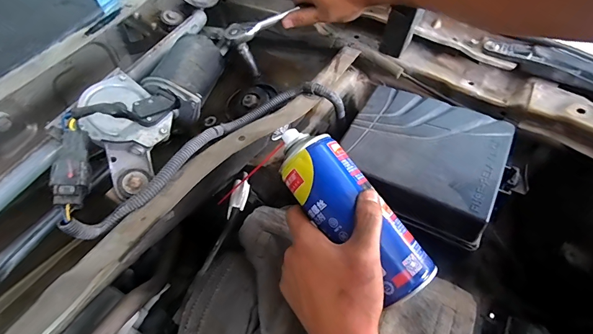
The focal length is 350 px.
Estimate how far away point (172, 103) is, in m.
0.321
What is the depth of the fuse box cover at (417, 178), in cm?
43.4
